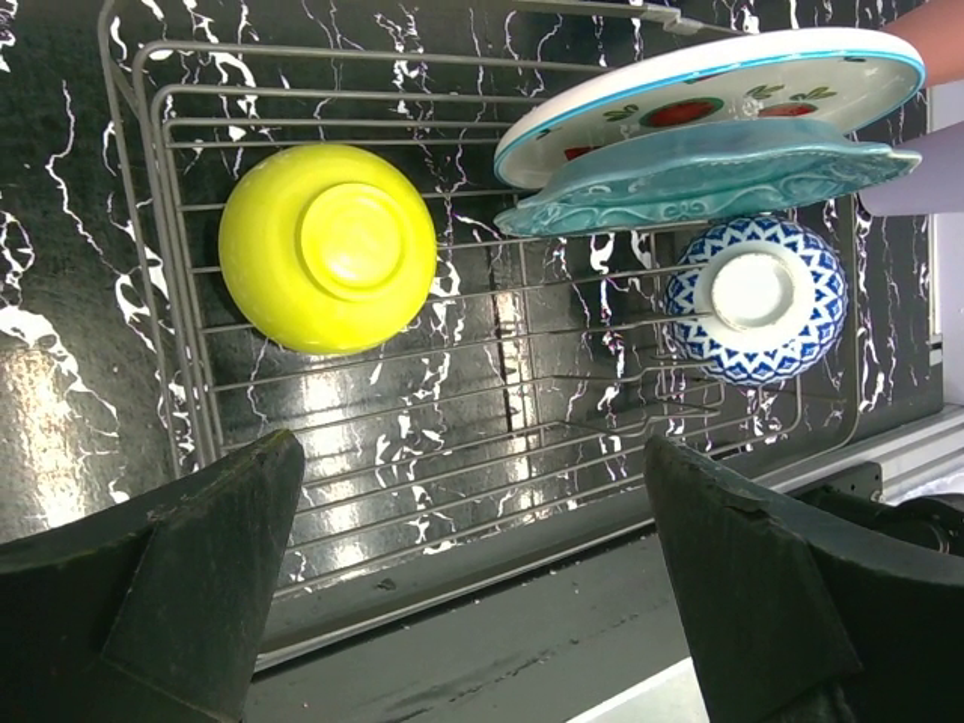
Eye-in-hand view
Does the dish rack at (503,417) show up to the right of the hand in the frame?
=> yep
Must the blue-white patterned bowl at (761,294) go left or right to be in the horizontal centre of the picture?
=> left
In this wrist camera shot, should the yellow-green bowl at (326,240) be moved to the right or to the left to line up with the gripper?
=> right
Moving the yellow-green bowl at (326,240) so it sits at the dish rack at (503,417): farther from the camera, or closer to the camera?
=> farther
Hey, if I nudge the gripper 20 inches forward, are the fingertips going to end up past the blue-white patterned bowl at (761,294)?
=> yep
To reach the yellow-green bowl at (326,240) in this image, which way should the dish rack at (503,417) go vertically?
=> up
